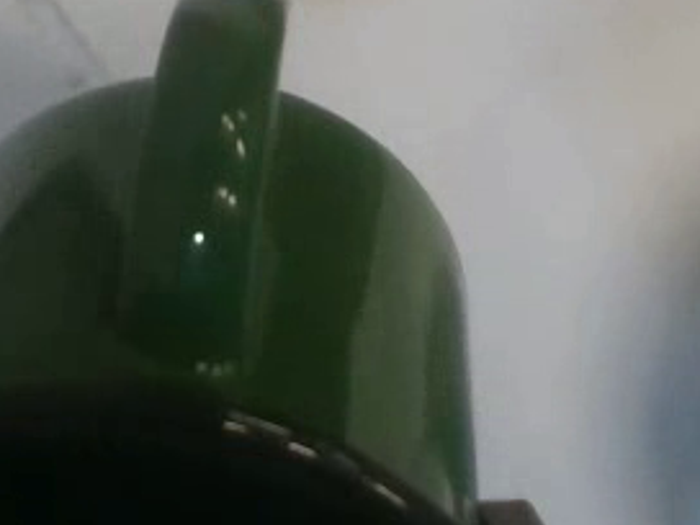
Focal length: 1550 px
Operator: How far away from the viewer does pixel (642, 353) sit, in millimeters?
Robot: 359 mm
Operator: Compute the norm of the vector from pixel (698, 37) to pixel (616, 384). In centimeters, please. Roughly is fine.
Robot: 8 cm
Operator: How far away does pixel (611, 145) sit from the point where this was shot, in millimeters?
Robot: 353 mm
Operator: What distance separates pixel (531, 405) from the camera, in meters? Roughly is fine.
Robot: 0.36 m
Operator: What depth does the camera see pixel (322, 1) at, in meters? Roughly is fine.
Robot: 0.35 m
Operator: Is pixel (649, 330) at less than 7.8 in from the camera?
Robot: no
